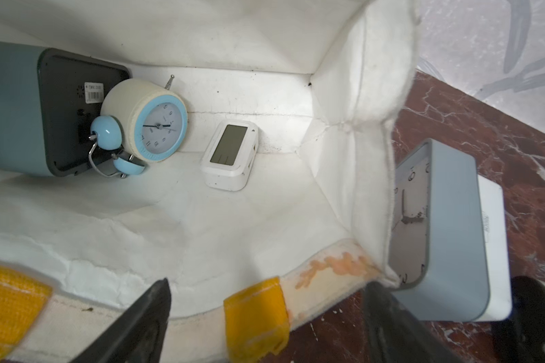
Which image half, right or left, should the arm drop a lid in so it shares a side with the blue-grey square clock at (14, 106)?
left
After rotating this photo by 360 degrees, is the white digital clock at (230, 153) to the left or right of the blue-grey square clock at (14, 106)?
right
Suppose a cable pulls the white digital clock at (230, 153) and the blue-grey square clock at (14, 106) toward the lens at the same speed. Does the white digital clock at (230, 153) arrive first?
no
A robot ignoring depth compares the image sizes of the blue-grey square clock at (14, 106) and the twin-bell alarm clock at (153, 123). Would it underestimate or overestimate the true size of the twin-bell alarm clock at (153, 123) relative to the blue-grey square clock at (14, 106)?
underestimate
If a rail moved the gripper sideways until it reached the twin-bell alarm clock at (153, 123), would it carry the gripper left or right in the camera image?
left
